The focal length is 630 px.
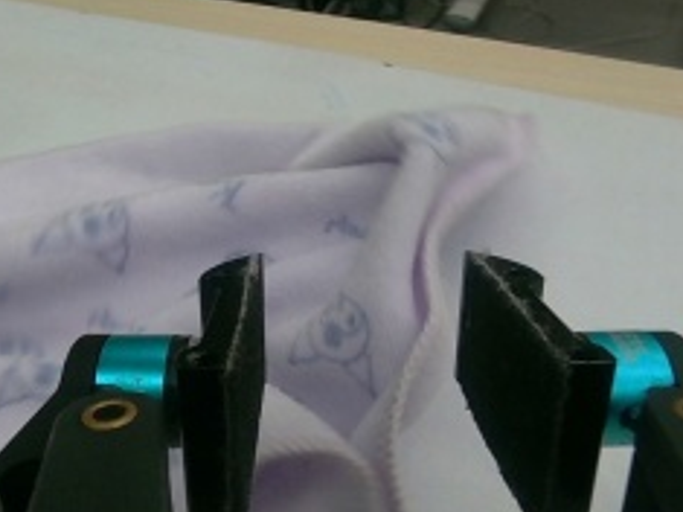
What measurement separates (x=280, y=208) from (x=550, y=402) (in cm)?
15.5

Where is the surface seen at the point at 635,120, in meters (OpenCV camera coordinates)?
(0.126, -0.058, 0.284)

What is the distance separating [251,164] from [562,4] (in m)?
1.664

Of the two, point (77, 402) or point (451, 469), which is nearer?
point (77, 402)

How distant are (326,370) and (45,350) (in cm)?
9.1

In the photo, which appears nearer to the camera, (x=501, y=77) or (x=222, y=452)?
(x=222, y=452)

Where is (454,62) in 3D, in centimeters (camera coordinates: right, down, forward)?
(6.0, -10.3, 34.7)

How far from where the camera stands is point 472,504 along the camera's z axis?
16.8cm

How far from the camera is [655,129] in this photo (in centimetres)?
27.9

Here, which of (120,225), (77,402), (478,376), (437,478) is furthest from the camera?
(120,225)

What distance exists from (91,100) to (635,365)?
0.977 feet

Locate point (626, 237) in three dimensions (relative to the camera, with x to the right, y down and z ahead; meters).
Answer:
(0.102, -0.007, 0.236)

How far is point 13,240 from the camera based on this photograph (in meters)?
0.202

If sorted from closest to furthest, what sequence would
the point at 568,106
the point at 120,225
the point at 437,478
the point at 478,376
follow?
1. the point at 478,376
2. the point at 437,478
3. the point at 120,225
4. the point at 568,106

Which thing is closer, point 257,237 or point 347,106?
point 257,237

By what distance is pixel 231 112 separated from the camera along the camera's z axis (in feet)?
0.976

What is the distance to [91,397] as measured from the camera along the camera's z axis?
6.9cm

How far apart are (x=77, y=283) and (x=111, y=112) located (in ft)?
0.428

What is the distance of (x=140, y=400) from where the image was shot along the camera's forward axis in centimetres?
6.9

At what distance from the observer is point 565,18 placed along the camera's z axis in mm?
1633

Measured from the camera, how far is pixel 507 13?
65.45 inches

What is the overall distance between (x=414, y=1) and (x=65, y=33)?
1518 mm

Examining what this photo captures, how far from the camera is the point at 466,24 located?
157.6cm
